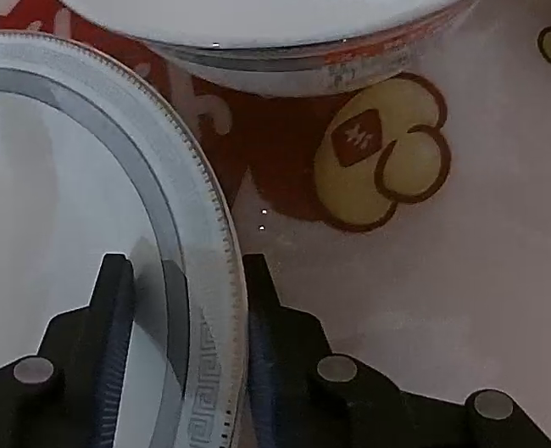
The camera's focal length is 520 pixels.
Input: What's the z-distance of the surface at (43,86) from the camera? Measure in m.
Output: 0.128 metres
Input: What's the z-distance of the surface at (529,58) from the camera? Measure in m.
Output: 0.149 metres
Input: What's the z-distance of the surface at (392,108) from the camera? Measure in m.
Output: 0.151 metres
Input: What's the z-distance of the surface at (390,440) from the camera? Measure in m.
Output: 0.067 metres
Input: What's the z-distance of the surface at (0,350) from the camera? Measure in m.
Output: 0.128 metres
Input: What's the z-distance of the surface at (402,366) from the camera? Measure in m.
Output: 0.128 metres
